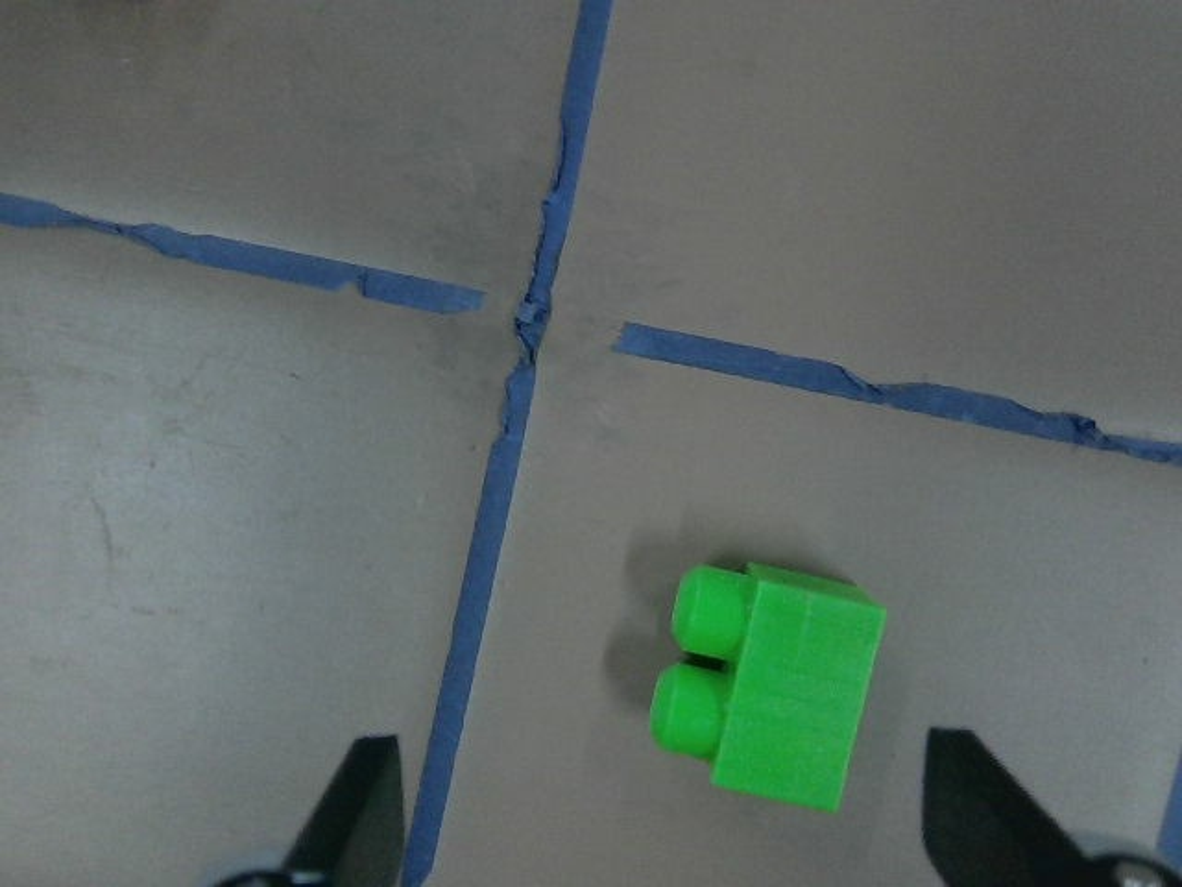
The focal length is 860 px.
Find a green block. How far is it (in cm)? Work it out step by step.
Position in the image: (772, 716)
Endpoints: (738, 789), (789, 571)
Size in the image = √((789 − 738)² + (789 − 571)²) = 224 px
Physical size ≈ 6.5 cm
Distance = focal length × physical size / size in the image = 860 × 6.5 / 224 = 25.0 cm
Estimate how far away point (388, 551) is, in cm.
28.5
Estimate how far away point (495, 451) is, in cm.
28.1
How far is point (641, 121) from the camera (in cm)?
27.3
